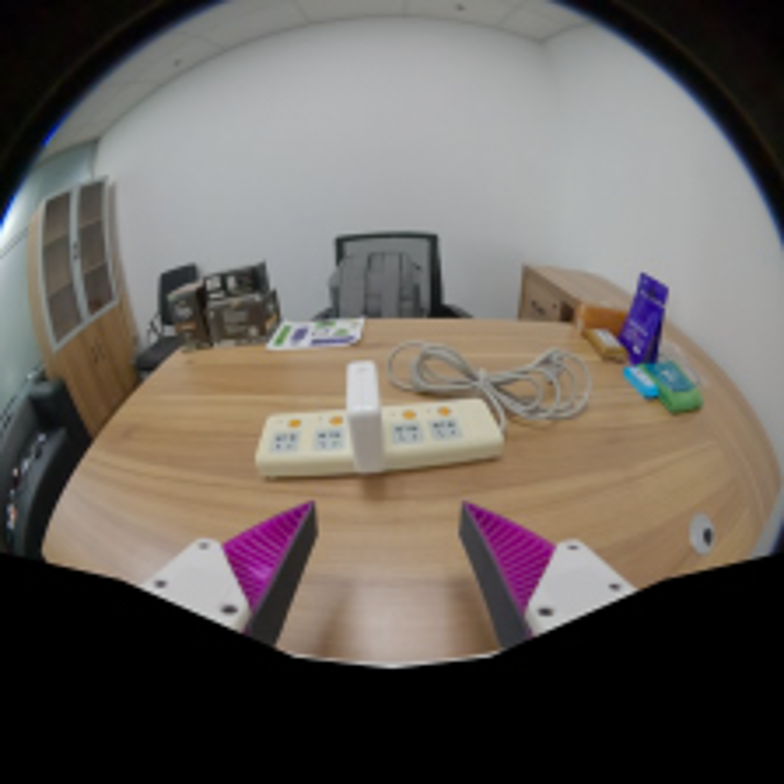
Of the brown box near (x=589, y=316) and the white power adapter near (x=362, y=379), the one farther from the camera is the brown box.
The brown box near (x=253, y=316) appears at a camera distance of 0.566 meters.
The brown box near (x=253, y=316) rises 0.096 meters from the table.
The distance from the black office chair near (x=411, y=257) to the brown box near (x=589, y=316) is 0.728 meters.
